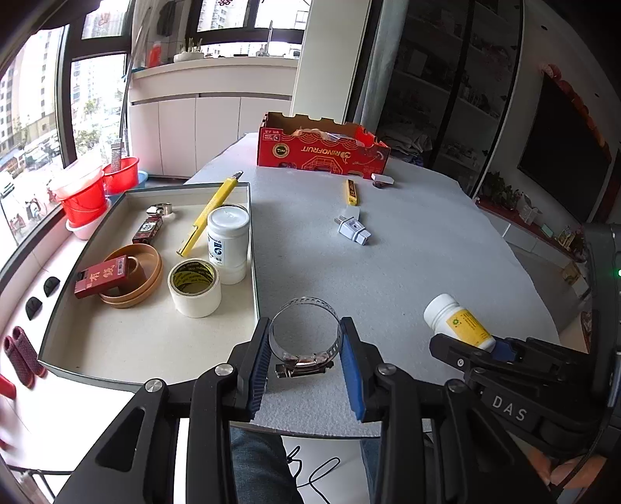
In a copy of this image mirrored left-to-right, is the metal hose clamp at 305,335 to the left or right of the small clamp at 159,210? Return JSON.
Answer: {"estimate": "left"}
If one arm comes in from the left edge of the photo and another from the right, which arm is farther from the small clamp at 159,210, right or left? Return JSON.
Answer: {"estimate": "right"}
